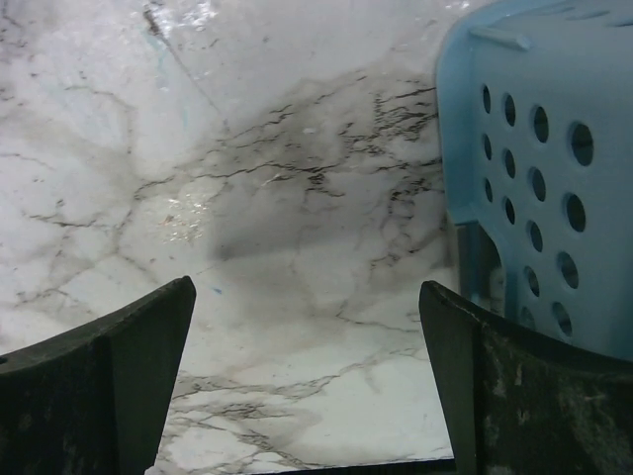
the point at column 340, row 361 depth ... 0.192m
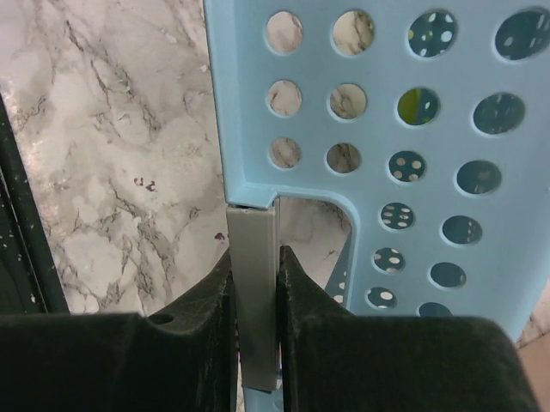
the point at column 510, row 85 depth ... 0.083m
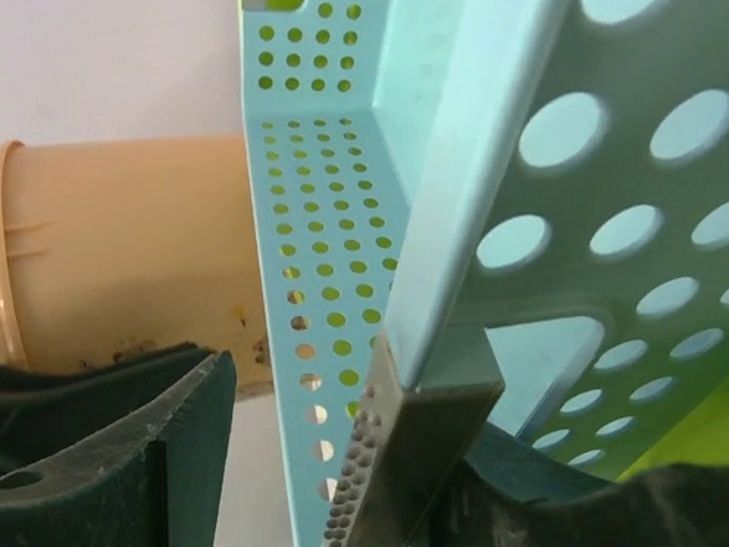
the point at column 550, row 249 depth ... 0.088m
